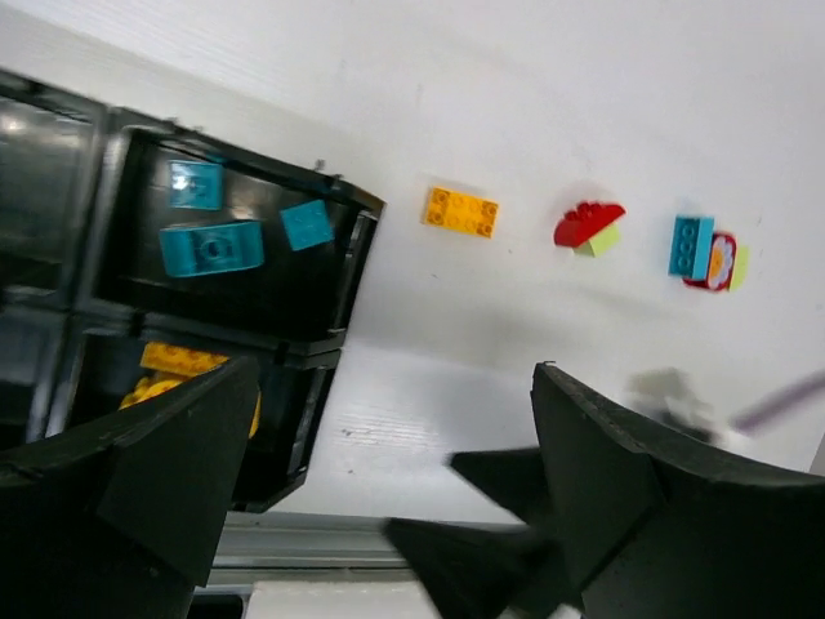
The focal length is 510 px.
Input: The cyan brick seen at [689, 245] doesn't move. Which way, right or left, does the orange brick seen at [462, 209] need to travel in the image to reach it?
Output: Right
Input: Is the orange brick seen at [462, 209] less wide than 1 centimeter?
Output: No
